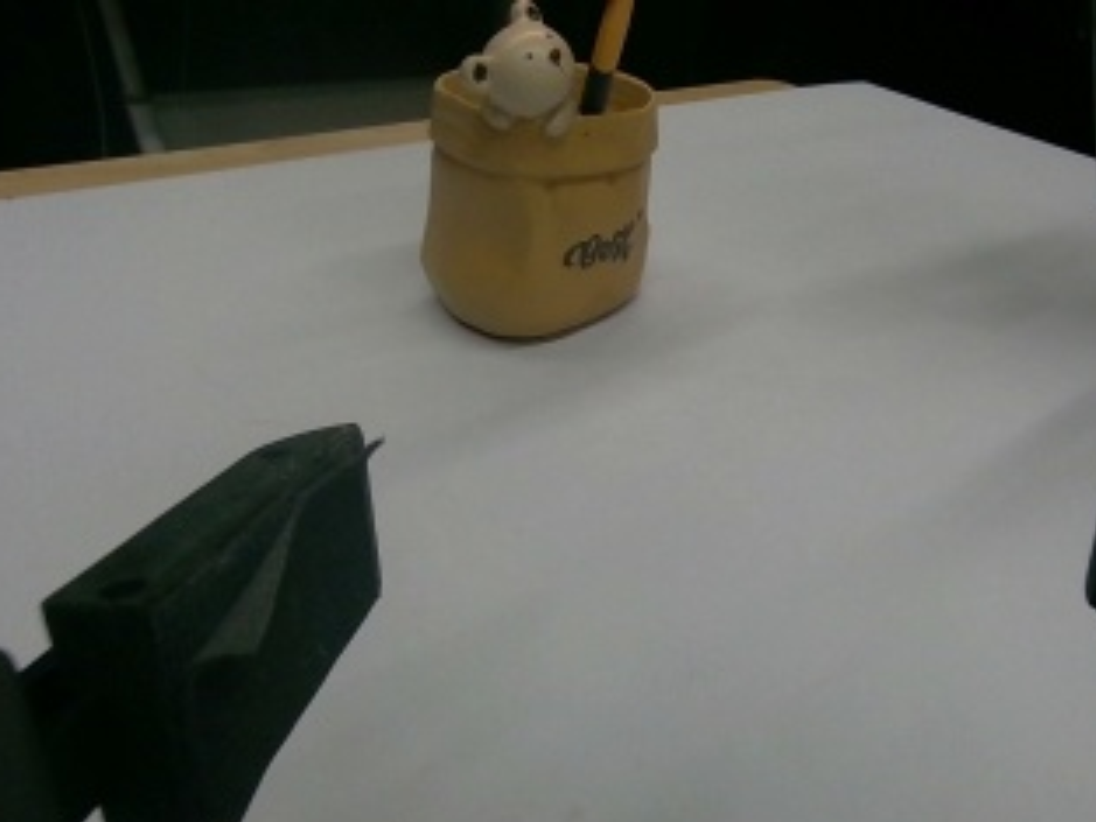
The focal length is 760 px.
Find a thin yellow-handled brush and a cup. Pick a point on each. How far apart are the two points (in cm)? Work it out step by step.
Thin yellow-handled brush: pixel (607, 54), depth ≈ 22.1 cm
Cup: pixel (540, 211), depth ≈ 24.4 cm
Offset across the image ≈ 4.6 cm
Depth offset = 24.4 − 22.1 = 2.3 cm
Straight-line distance = √(offset across the image² + depth offset²) = √(4.6² + 2.3²) = 5.1 cm
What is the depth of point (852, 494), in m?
0.23
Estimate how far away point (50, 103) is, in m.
1.38
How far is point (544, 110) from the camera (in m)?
0.22
